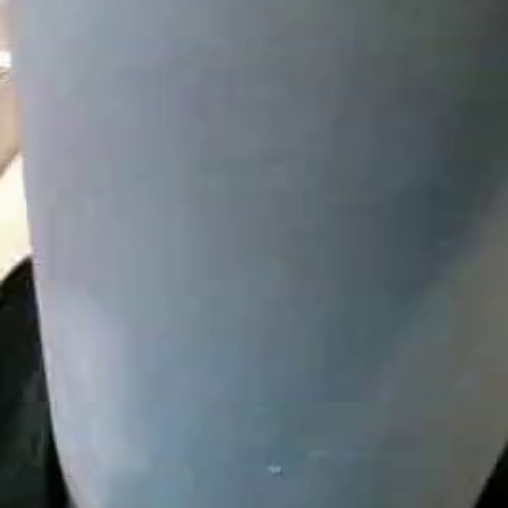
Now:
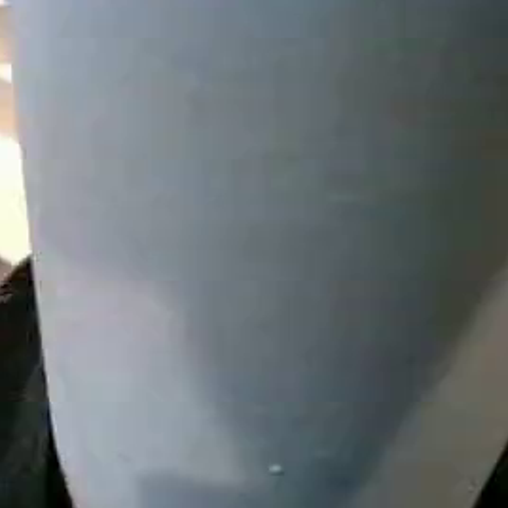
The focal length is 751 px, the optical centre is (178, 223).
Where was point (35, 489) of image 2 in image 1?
on the gripper
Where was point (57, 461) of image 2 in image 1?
on the gripper
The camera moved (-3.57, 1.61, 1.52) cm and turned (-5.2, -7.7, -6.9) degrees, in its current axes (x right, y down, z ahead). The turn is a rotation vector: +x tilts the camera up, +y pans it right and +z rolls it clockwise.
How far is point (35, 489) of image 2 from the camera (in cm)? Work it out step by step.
Same point in image 1: it moves with the camera, so can't triangulate
Depth ~ 6.6 cm
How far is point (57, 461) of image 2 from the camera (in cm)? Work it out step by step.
Same point in image 1: it moves with the camera, so can't triangulate
Depth ~ 7.1 cm
